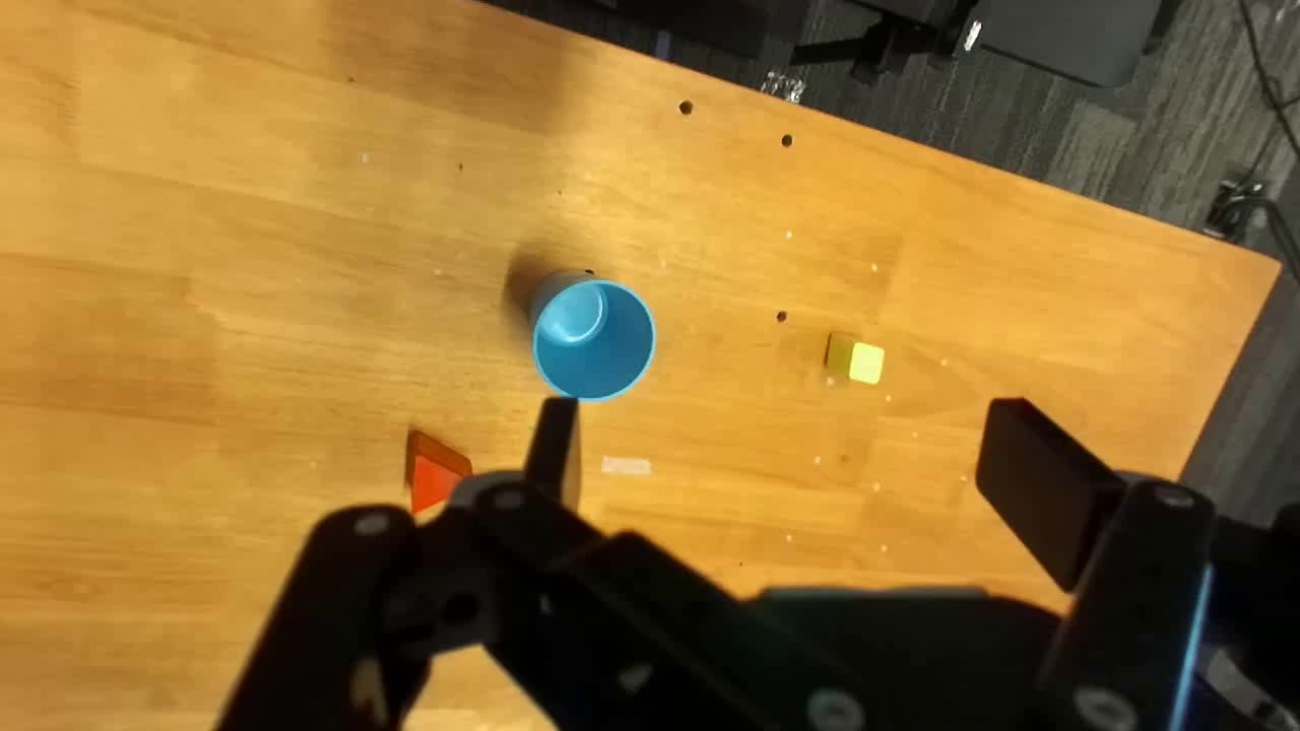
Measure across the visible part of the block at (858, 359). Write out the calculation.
Physical size ≈ 4.4 cm
Edges: (827, 351), (881, 365)
Size in the image = √((881 − 827)² + (365 − 351)²) = 56 px
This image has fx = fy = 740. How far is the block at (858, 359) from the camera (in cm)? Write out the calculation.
Depth = focal length × physical size / size in the image = 740 × 4.4 / 56 = 58.1 cm
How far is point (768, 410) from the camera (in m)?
0.603
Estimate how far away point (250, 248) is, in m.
0.465
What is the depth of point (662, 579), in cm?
9.0
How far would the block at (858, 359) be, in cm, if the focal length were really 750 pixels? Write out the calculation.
Depth = focal length × physical size / size in the image = 750 × 4.4 / 56 = 58.9 cm
